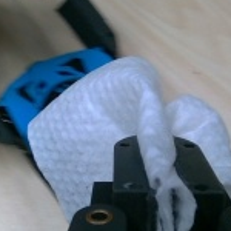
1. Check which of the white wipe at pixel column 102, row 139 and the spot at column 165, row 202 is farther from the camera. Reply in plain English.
the white wipe at pixel column 102, row 139
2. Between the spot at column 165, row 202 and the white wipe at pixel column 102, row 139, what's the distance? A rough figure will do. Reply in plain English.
Roughly 0.03 m.
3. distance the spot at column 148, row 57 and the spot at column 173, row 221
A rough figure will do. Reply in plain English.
About 0.15 m apart.
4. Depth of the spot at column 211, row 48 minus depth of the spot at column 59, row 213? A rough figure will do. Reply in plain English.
Looks like 0.06 m.
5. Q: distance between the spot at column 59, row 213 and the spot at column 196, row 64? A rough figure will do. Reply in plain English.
About 0.12 m apart.
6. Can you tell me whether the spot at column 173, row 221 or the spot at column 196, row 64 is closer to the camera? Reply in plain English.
The spot at column 173, row 221 is closest.
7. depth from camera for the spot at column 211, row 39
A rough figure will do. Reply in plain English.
I'd say 0.21 m.
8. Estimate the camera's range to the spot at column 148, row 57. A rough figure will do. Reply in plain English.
It's roughly 0.21 m from the lens.
